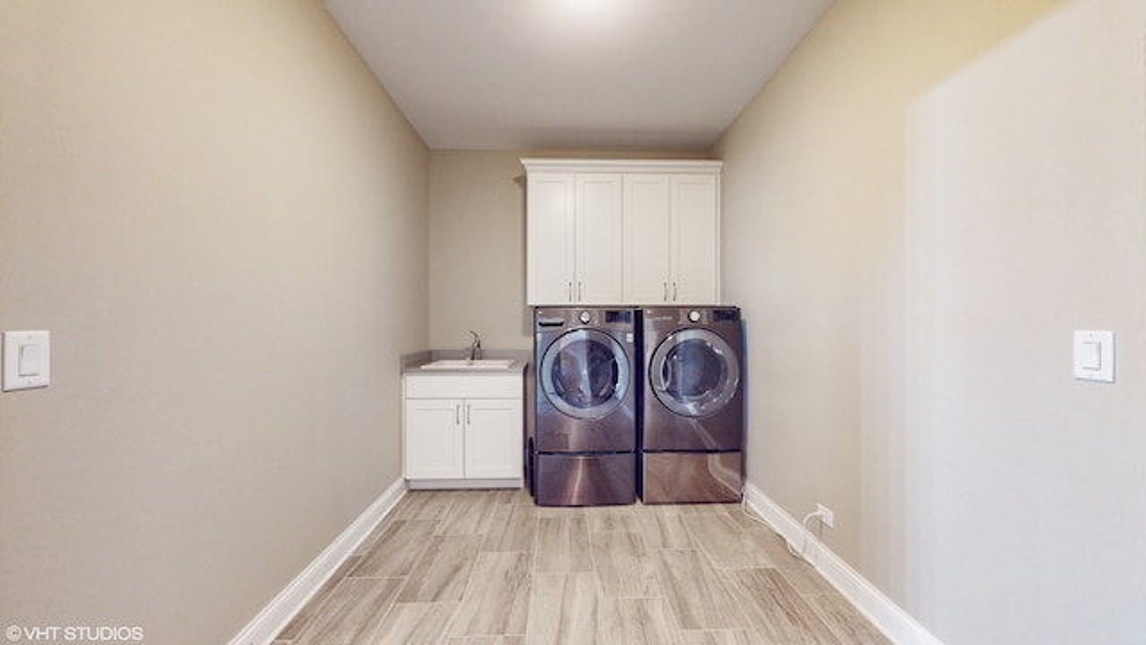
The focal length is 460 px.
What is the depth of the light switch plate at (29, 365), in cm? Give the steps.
Endpoints: (26, 330), (26, 389)
Real size ≈ 11.4 cm
Size in the image = 389 - 330 = 59 px
Depth = focal length · real size / size in the image = 460 · 11.4 / 59 = 88.9 cm
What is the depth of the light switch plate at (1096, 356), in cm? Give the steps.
Endpoints: (1093, 330), (1093, 381)
Real size ≈ 11.8 cm
Size in the image = 381 - 330 = 51 px
Depth = focal length · real size / size in the image = 460 · 11.8 / 51 = 106.4 cm
